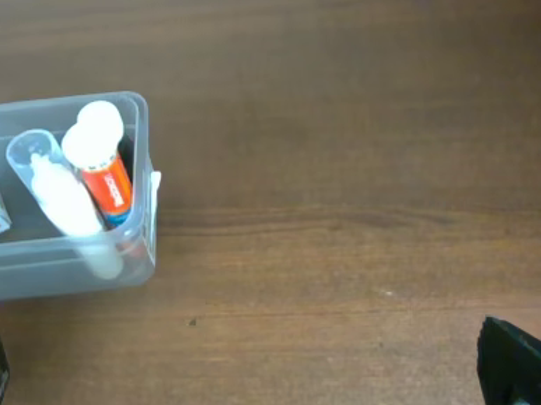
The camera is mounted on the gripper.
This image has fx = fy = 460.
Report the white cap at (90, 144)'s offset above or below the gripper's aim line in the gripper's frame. down: 0.8 inches
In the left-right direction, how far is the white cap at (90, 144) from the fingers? left: 3.3 inches
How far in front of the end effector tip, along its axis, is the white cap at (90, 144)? 7.5 inches
